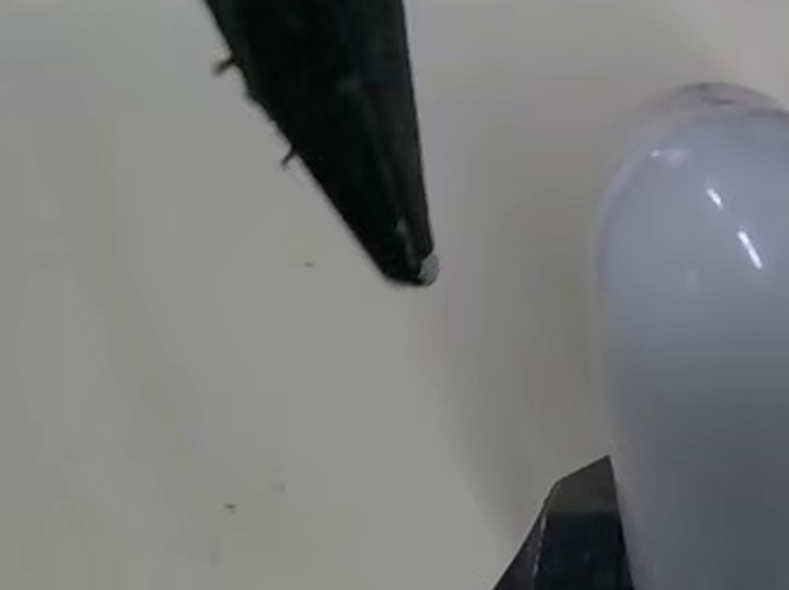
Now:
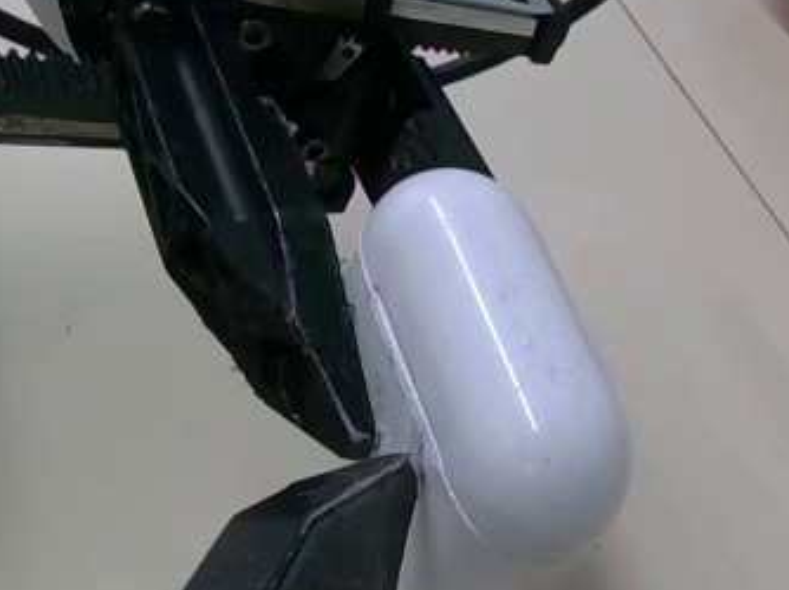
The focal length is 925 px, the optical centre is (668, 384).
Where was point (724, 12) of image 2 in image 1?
out of view
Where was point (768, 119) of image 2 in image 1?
out of view
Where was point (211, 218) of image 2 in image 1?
moved
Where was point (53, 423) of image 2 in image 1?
out of view
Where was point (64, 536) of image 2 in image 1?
out of view
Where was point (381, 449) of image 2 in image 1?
on the gripper
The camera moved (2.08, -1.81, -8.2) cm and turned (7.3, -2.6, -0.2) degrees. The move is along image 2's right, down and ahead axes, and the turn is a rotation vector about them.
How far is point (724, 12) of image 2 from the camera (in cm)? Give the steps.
Match in image 1: out of view, so can't triangulate
Estimated depth ≈ 52.6 cm
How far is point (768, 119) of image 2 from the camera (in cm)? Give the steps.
Match in image 1: out of view, so can't triangulate
Estimated depth ≈ 46.3 cm
